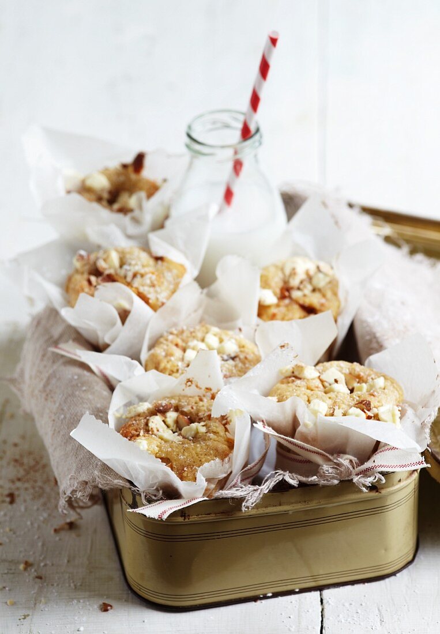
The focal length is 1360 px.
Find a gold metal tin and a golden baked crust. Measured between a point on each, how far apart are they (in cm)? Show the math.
Gold metal tin: at (266, 543), depth ≈ 76.6 cm
Golden baked crust: at (343, 391), depth ≈ 77.9 cm
Difference across the image ≈ 9.6 cm
Depth difference = 77.9 - 76.6 = 1.3 cm
Straight-line distance = sqrt(difference across the image^2 + depth difference^2) = sqrt(9.6^2 + 1.3^2) = 9.7 cm
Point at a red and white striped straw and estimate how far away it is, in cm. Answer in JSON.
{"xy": [250, 113], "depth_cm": 88.7}
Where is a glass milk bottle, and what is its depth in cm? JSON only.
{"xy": [211, 184], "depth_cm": 94.0}
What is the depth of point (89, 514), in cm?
86.6
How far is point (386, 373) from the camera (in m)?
0.806
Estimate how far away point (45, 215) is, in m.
0.935
